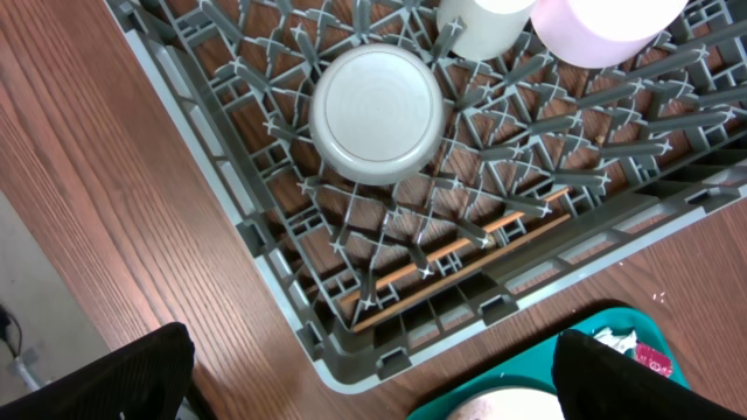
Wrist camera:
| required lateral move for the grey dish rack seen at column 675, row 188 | right |
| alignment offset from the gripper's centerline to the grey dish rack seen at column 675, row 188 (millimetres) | right 267 and down 56 |
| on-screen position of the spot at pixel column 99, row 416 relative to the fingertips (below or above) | below |
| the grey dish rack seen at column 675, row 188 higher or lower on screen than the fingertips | higher |
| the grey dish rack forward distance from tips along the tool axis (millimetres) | 238 |
